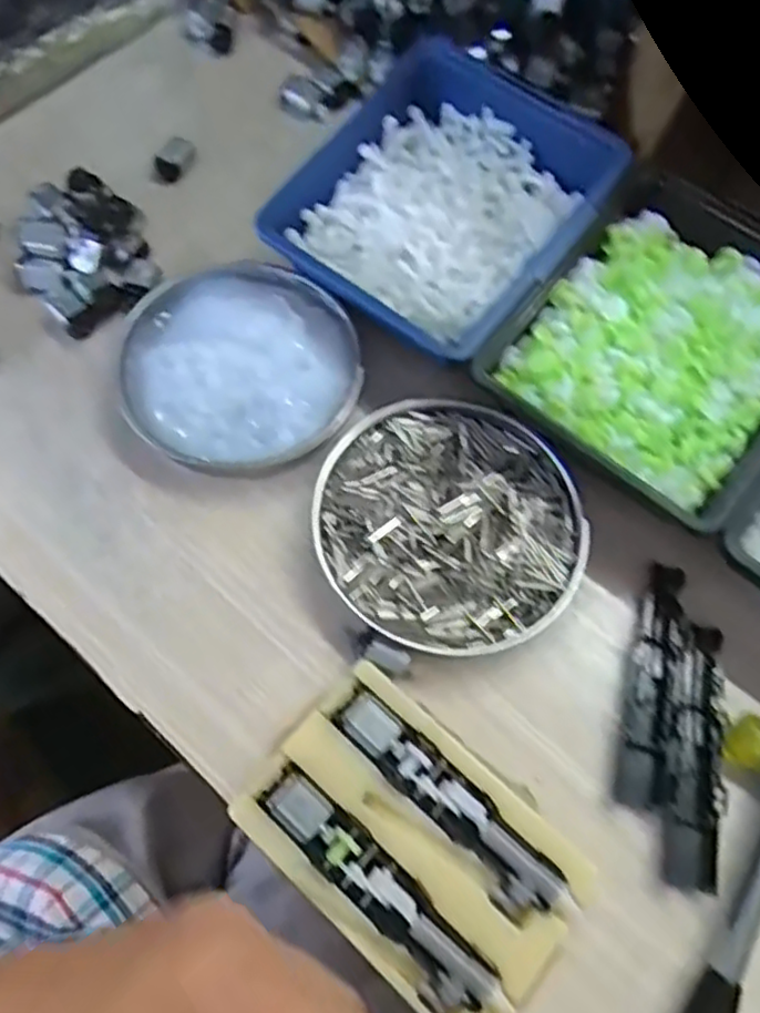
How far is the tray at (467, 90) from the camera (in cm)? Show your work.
Edges: (529, 89), (353, 305)
Real size ≈ 15.9 cm
Apparent size = √((529 - 353)² + (305 - 89)²) = 279 px
Focal length ≈ 720 px
Depth = focal length × real size / apparent size = 720 × 15.9 / 279 = 41.0 cm
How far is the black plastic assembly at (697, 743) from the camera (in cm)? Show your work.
Edges: (708, 626), (686, 892)
Real size ≈ 12.7 cm
Apparent size = √((708 - 686)² + (892 - 626)²) = 267 px
Depth = focal length × real size / apparent size = 720 × 12.7 / 267 = 34.2 cm
